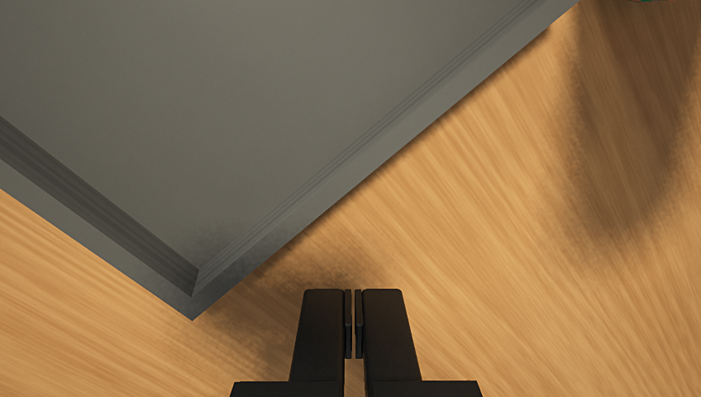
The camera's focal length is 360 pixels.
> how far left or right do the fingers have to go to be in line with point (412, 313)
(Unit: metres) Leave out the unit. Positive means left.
-0.024
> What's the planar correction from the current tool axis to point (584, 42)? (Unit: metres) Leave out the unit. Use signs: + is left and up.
-0.075, +0.079
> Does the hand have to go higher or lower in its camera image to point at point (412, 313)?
down
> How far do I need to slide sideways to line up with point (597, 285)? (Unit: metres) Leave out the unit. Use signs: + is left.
-0.108
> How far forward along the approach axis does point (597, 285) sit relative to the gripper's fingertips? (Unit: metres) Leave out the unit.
0.036
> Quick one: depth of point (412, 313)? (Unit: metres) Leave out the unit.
0.141
